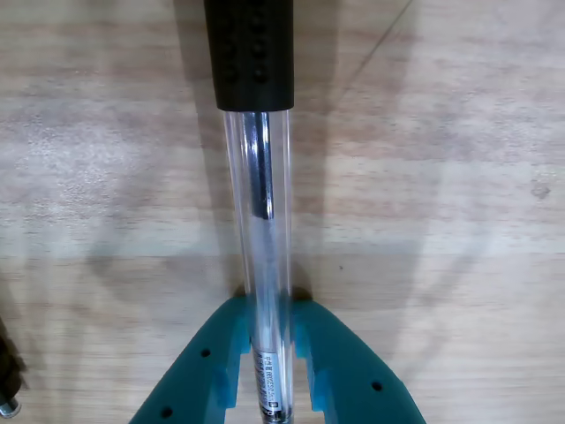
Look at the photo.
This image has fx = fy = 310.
Question: Distance of the black rubber grip @ x=253, y=62 from the lens in mm? A rough figure will do. Spell it out.
Answer: seventy-nine millimetres

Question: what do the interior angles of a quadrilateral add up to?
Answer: they add up to 360 degrees.

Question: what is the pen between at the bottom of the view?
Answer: it's between the two teal gripper fingers.

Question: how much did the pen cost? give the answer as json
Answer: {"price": null, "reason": "can't tell the price from the photo"}

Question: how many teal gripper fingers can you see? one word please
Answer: two

